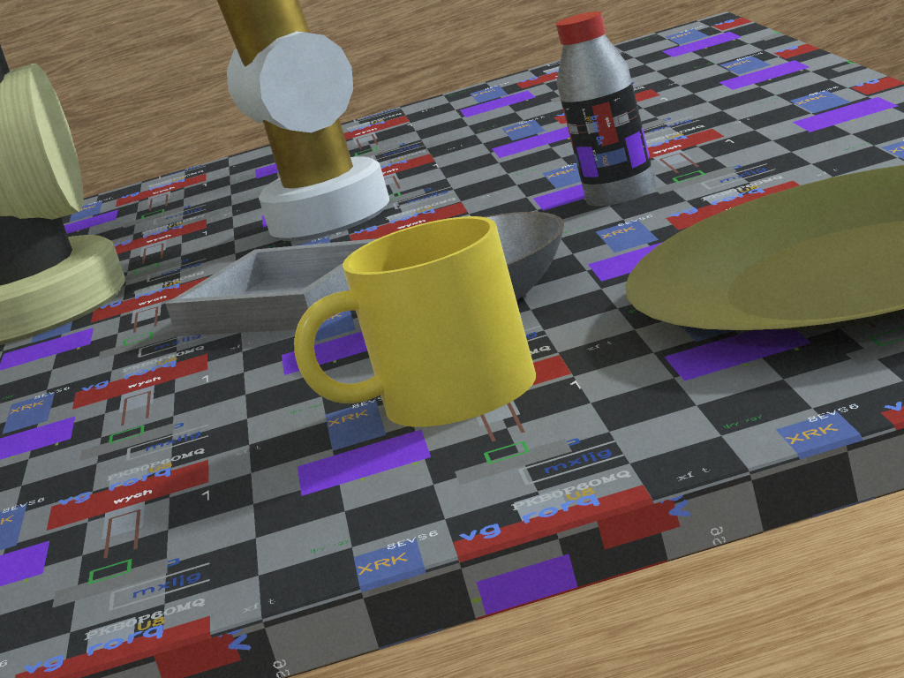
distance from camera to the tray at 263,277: 122.8 cm
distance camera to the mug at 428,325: 87.4 cm
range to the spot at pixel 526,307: 103.1 cm
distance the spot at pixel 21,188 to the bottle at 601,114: 40.0 cm
